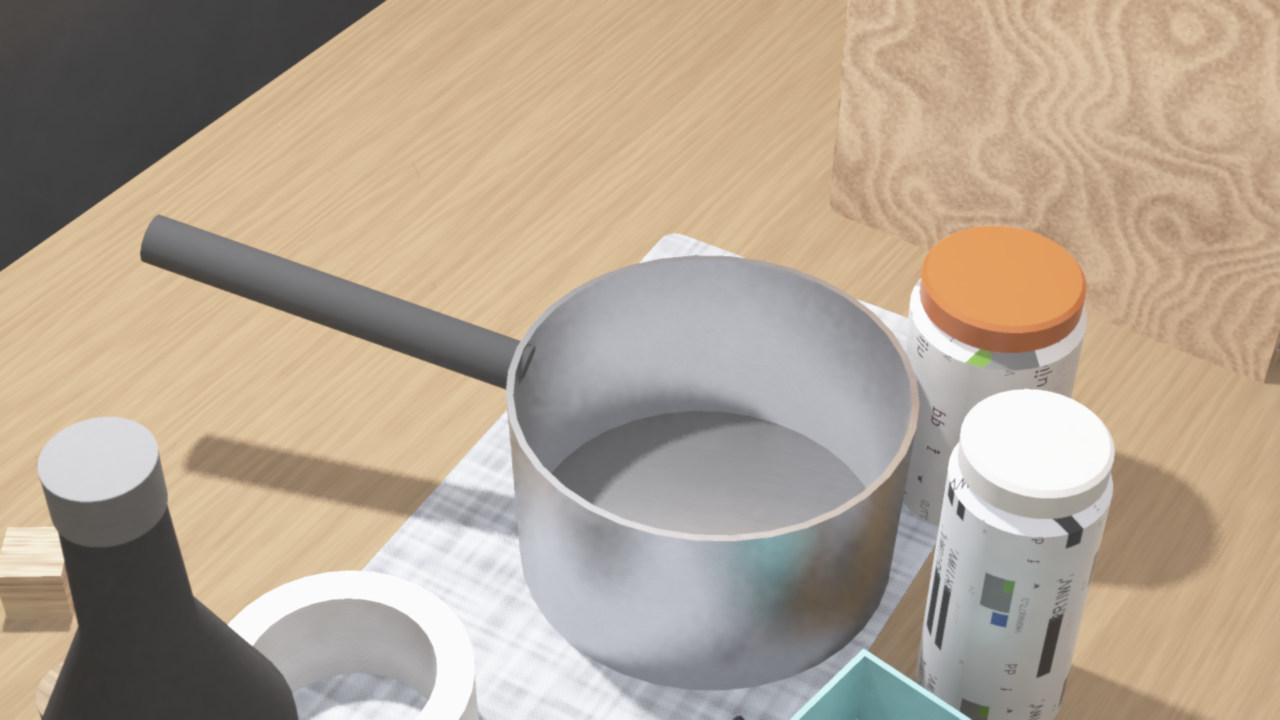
The range from the camera to the jar seen at (986, 338) is 32.3 inches.
The range from the camera to the cube seen at (34, 575) is 33.2 inches.
The range from the camera to the pot seen at (664, 445) is 36.8 inches.
The range from the camera to point (817, 655) is 33.1 inches.
The range from the camera to point (888, 246) is 41.3 inches.
